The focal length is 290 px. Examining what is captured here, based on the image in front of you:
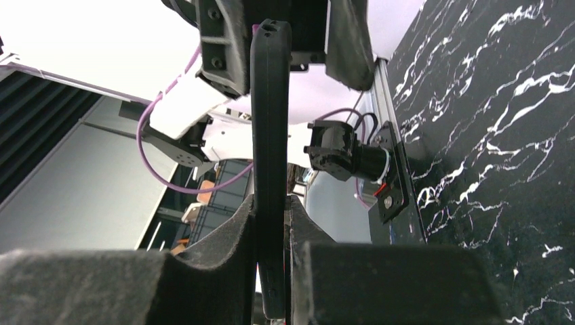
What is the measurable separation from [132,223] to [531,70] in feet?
9.80

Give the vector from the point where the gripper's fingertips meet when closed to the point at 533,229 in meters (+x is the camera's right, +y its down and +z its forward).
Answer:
(0.212, 0.036, 0.093)

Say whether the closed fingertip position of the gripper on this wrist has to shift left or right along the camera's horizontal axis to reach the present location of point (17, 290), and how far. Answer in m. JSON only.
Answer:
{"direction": "left", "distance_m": 0.020}

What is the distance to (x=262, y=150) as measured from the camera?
104mm

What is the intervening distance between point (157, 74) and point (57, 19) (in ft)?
0.79

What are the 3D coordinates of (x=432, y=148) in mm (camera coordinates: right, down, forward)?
(202, -24, 407)

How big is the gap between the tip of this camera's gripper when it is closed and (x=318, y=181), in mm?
834

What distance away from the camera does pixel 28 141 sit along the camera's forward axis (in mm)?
2579

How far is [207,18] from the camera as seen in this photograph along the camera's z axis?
7.47 inches

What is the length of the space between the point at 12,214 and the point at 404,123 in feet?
10.56

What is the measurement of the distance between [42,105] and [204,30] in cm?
318.5

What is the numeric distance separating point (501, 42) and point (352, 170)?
0.26 meters

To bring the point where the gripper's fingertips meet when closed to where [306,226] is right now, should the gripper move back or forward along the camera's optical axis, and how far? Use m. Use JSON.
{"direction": "back", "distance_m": 0.051}

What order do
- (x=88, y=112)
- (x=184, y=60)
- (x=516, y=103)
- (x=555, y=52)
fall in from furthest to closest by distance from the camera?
(x=88, y=112) → (x=184, y=60) → (x=516, y=103) → (x=555, y=52)

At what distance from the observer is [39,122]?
2.56 metres

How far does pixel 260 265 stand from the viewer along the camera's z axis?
11.9cm

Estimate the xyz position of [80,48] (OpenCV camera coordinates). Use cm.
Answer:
(-52.4, -29.6, 73.3)

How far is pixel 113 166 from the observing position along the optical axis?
2.90m

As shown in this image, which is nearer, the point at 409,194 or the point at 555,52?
the point at 555,52

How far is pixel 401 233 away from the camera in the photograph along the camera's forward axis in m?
0.43

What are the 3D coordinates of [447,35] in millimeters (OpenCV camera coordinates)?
(245, -200, 448)

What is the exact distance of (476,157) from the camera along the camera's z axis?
1.068 feet

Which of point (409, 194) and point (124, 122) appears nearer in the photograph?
point (409, 194)

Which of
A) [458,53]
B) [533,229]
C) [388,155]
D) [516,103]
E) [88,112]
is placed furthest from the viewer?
[88,112]

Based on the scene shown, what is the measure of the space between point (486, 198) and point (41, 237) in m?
3.16

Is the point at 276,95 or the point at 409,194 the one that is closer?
the point at 276,95

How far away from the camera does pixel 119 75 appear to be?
782 mm
